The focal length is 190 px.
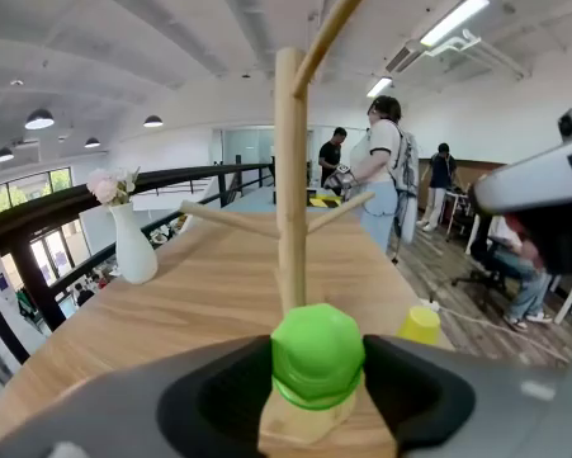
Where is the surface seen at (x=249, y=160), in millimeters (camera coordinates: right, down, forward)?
(-1351, -2467, 6778)

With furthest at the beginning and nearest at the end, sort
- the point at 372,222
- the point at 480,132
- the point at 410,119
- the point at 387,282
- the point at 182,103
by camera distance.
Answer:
the point at 182,103
the point at 410,119
the point at 480,132
the point at 372,222
the point at 387,282

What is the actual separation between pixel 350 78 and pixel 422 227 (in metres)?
4.37

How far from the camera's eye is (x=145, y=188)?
762 mm

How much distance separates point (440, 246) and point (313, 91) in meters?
5.21

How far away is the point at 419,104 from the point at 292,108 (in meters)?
6.17

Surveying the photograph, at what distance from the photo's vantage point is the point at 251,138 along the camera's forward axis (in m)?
6.51

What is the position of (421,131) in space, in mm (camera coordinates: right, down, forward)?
(3449, -2654, 3978)

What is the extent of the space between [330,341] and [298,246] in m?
0.07

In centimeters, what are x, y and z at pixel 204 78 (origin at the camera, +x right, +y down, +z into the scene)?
(-253.9, -449.3, 483.8)

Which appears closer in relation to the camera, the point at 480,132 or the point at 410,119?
the point at 480,132

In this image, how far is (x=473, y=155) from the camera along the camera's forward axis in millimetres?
2429

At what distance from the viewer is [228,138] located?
6524mm

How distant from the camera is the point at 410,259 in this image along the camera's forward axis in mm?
2093

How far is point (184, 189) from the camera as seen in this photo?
6.28 metres

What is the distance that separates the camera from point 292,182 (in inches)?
4.89

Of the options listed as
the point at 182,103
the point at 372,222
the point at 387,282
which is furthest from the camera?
the point at 182,103

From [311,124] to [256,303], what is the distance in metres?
5.88

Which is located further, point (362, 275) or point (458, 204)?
point (458, 204)

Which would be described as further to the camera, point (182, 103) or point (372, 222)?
point (182, 103)

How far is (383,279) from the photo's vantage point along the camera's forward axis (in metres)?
0.43

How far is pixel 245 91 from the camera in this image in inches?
202.64

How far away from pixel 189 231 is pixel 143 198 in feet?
24.58
